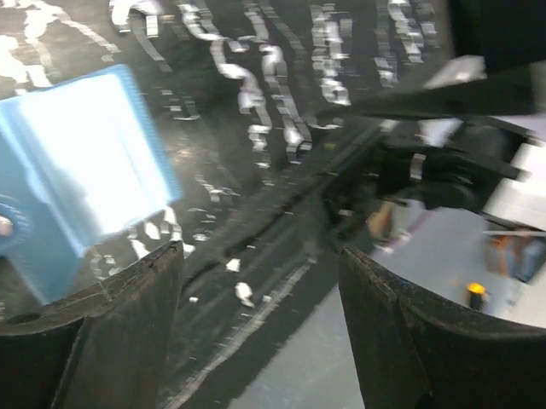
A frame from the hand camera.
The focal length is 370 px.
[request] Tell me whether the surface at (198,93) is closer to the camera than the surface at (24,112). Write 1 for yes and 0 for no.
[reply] 0
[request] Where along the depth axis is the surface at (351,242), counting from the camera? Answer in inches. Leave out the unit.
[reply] 17.2
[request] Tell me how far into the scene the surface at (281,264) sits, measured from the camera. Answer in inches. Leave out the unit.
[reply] 14.8
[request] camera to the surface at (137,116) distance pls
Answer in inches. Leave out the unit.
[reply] 10.1
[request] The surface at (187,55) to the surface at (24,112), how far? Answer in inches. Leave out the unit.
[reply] 5.0
